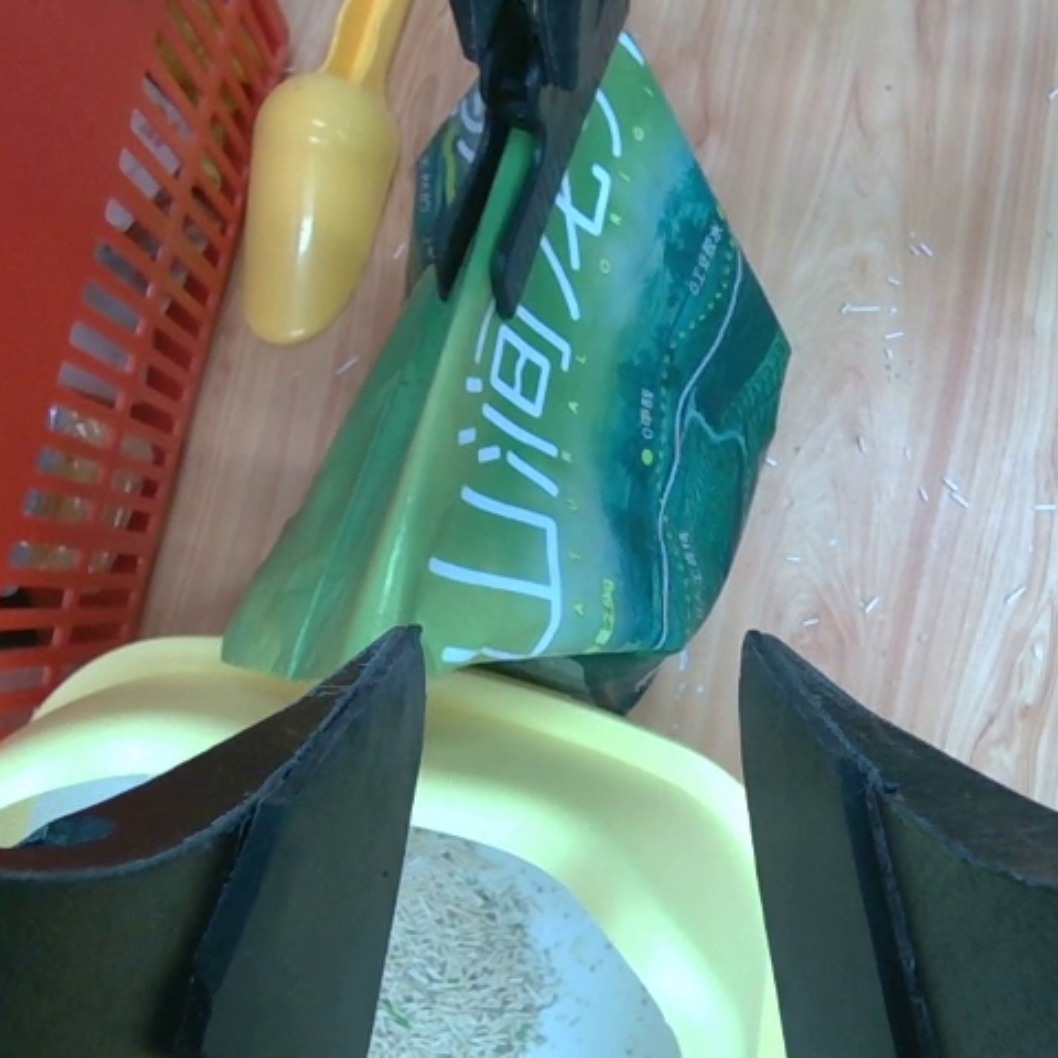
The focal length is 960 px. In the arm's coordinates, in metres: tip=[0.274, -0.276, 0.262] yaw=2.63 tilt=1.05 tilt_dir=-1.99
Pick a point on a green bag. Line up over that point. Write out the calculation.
Green bag: pixel (521, 519)
Where the gripper would land: (646, 666)
Offset right in the picture ≈ -0.026 m
Offset up in the picture ≈ 0.035 m
Picture right, in the arm's axes = (cos(yaw), sin(yaw)) = (cos(2.63), sin(2.63)) = (-0.872, 0.490)
Picture up, in the arm's axes = (-sin(yaw), cos(yaw)) = (-0.490, -0.872)
Move = offset right * picture right + offset up * picture up = -0.026 * (-0.872, 0.490) + 0.035 * (-0.490, -0.872) = (0.006, -0.043) m
New position = tip + move = (0.274, -0.276) + (0.006, -0.043) = (0.280, -0.319) m
Distance to move = sqrt(0.006^2 + (-0.043)^2) = 0.043 m
Lined up to begin with (within 0.02 m)? 0.043 >= 0.02, so no
